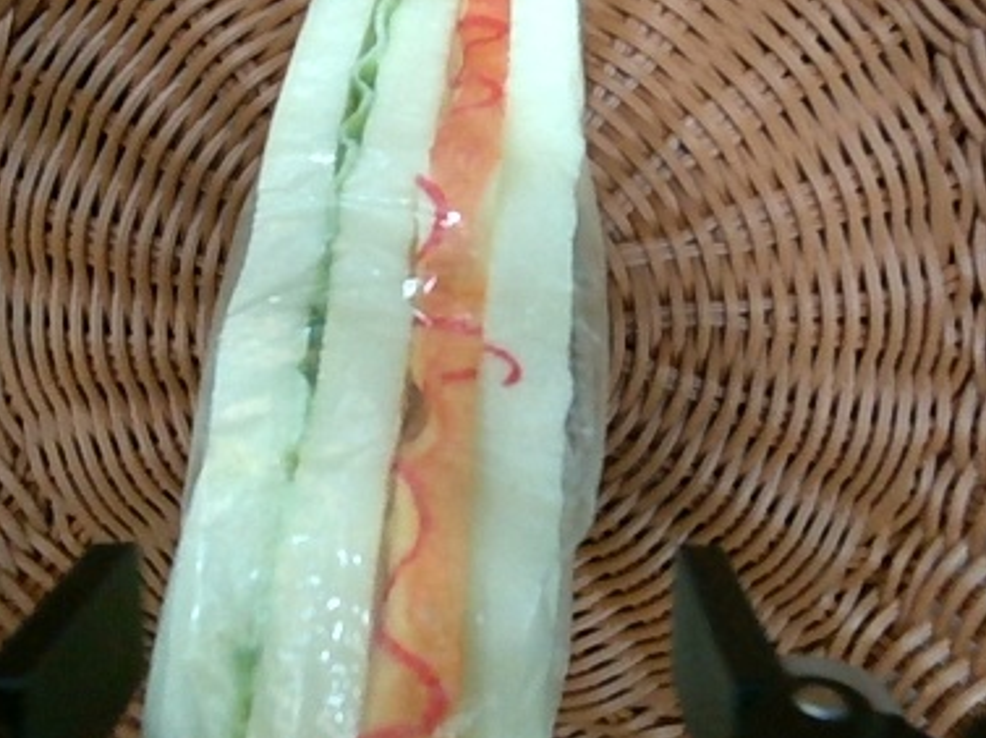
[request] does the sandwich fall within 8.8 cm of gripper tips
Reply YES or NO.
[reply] YES
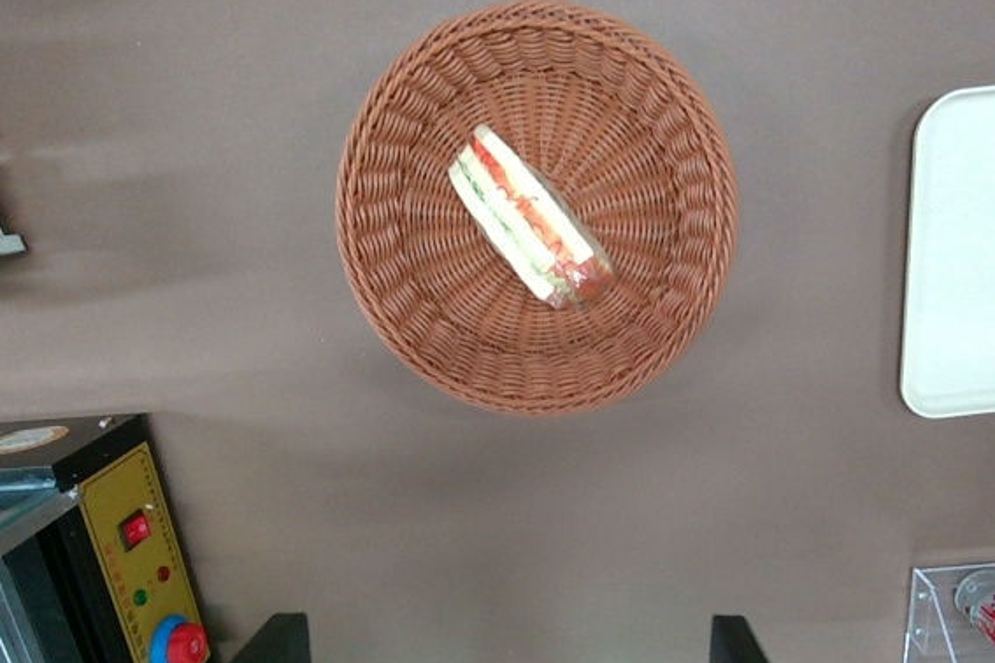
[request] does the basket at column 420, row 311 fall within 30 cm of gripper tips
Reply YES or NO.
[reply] NO
